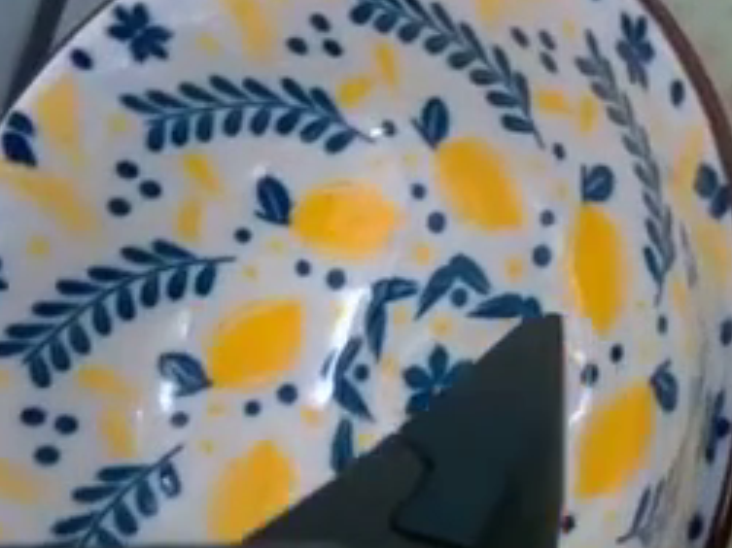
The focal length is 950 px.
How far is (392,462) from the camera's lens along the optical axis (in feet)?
0.238

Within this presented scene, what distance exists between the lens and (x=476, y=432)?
7.6cm

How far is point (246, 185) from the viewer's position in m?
0.168

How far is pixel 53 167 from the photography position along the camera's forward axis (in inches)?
6.45

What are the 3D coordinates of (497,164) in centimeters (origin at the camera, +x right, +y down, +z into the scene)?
(2.1, -1.7, 15.0)

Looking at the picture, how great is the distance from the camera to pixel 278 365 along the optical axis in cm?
16.8

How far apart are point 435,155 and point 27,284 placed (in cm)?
6.8

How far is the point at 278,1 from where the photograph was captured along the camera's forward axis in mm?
149

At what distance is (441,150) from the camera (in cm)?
15.5

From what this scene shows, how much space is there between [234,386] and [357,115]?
1.96 inches

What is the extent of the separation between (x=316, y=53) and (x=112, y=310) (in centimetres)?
5.5

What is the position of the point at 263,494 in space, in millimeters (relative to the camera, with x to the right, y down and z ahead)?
(-15, 35, 160)

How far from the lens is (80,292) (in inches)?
6.66

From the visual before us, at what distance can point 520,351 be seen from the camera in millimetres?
94

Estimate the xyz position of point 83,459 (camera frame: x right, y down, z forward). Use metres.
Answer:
(-0.043, 0.029, 0.166)

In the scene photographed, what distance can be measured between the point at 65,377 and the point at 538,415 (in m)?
0.106
